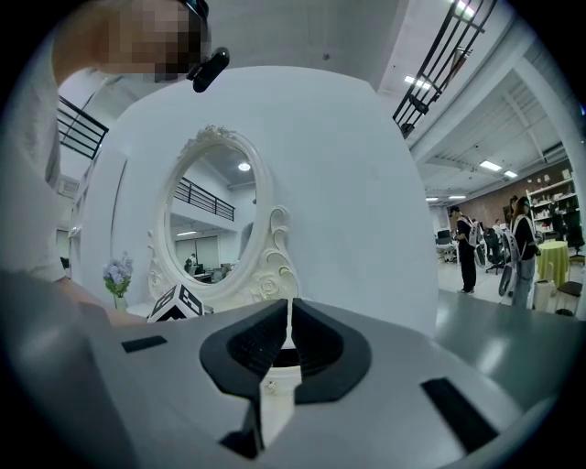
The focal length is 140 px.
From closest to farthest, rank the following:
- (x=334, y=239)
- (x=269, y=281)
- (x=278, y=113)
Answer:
(x=269, y=281) → (x=334, y=239) → (x=278, y=113)

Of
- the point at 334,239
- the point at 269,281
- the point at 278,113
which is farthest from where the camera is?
the point at 278,113

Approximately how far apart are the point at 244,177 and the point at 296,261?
1.232ft

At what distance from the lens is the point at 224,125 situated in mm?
497

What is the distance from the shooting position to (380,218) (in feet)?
1.45

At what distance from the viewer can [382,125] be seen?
0.49m

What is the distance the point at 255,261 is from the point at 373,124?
0.77 metres

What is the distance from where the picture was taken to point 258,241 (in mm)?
403

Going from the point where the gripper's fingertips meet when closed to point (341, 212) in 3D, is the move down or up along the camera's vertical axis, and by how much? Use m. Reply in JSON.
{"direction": "up", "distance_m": 0.119}

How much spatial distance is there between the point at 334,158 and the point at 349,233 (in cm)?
28.2

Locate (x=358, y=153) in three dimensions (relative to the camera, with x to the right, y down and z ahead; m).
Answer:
(0.249, -0.308, 0.472)

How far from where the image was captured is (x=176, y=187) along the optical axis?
0.51m

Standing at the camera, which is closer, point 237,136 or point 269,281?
point 269,281

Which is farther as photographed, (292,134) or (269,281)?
(292,134)

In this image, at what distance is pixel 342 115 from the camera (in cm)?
50.0

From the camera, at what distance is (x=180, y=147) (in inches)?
19.85

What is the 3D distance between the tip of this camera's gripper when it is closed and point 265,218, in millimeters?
329

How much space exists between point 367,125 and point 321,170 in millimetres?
354

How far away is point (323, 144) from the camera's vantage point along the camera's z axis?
47.6cm

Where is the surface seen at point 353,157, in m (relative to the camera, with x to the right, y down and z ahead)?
(0.226, -0.287, 0.470)

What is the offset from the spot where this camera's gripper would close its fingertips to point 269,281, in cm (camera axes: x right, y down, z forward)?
(-6.5, 9.0, 27.4)

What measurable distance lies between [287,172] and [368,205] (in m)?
0.30

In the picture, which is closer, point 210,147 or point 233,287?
point 233,287

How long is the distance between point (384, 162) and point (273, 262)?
0.57 m

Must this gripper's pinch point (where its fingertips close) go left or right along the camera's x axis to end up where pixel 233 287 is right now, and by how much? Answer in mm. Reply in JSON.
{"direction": "left", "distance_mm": 184}

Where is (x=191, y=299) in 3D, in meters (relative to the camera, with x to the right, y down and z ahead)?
(-0.167, 0.111, 0.181)

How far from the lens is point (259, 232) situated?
408 mm
